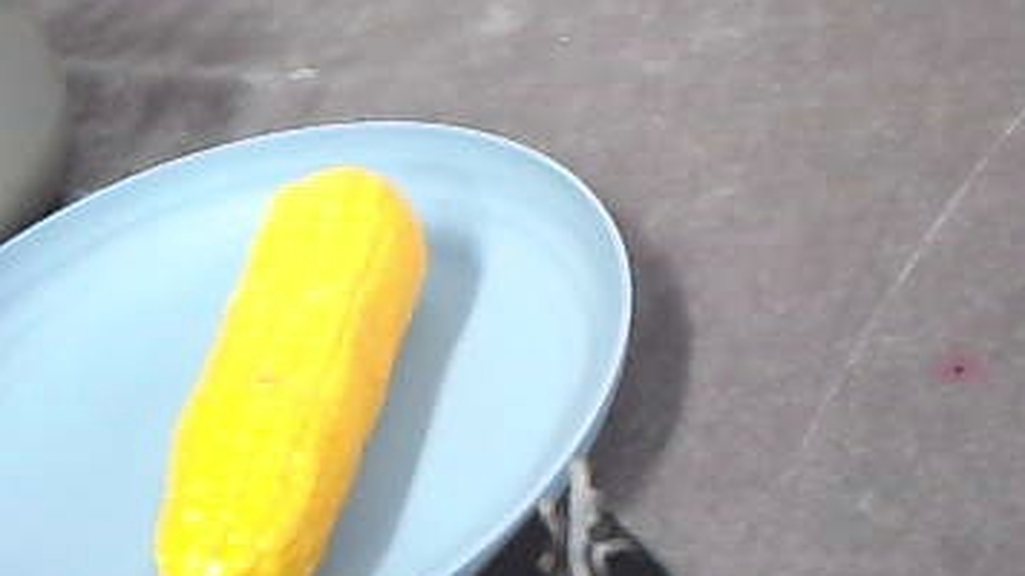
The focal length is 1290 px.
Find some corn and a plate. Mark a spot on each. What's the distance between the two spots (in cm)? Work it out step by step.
Corn: at (295, 384), depth: about 27.3 cm
Plate: at (4, 462), depth: about 31.9 cm
Offset across the image: about 8.4 cm
Depth offset = 31.9 - 27.3 = 4.6 cm
Distance = sqrt(offset across the image^2 + depth offset^2) = sqrt(8.4^2 + 4.6^2) = 9.6 cm
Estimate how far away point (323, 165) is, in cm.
37.7
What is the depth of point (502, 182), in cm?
35.4
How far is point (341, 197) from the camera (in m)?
0.322
